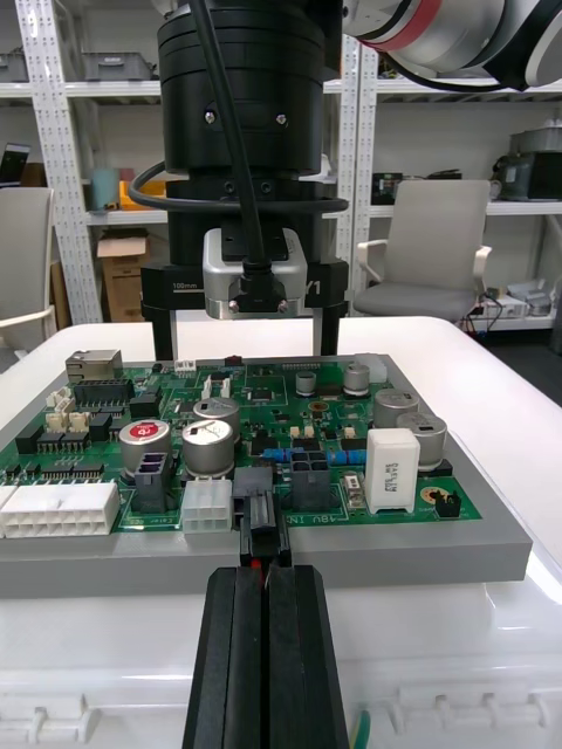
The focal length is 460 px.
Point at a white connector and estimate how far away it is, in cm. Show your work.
Position in the image: (207, 507)
Edge pixels: (205, 479), (208, 531)
Size in pixels = √((208 - 205)² + (531 - 479)²) = 52 px
True size ≈ 1.7 cm
Depth = focal length × true size / size in pixels = 460 × 1.7 / 52 = 15.0 cm
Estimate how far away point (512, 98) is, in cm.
253.1
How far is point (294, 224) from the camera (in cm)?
22.1
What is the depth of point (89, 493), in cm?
14.4
